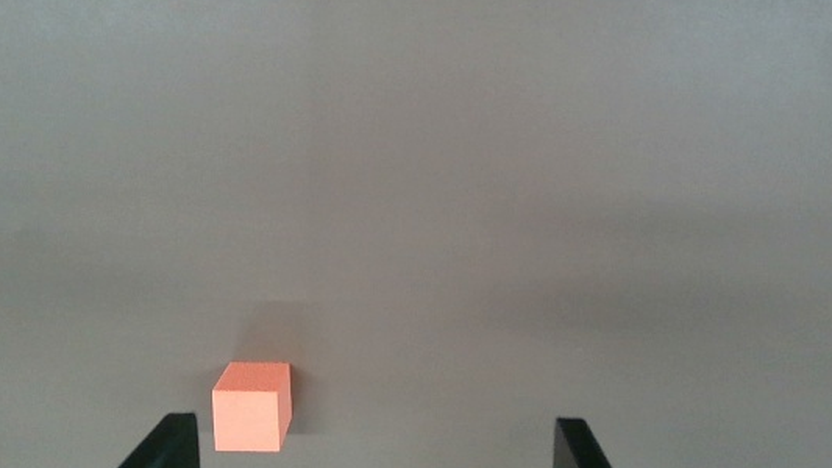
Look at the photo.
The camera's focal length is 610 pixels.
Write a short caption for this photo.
A lone item near a robot gripper

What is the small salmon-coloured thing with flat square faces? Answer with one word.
Block

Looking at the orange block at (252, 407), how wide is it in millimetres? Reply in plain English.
It measures about 76 millimetres.

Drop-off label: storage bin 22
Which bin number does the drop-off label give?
Bin 22

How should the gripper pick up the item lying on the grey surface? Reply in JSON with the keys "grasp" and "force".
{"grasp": "close the jaws on two opposite flat sides", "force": "gentle"}

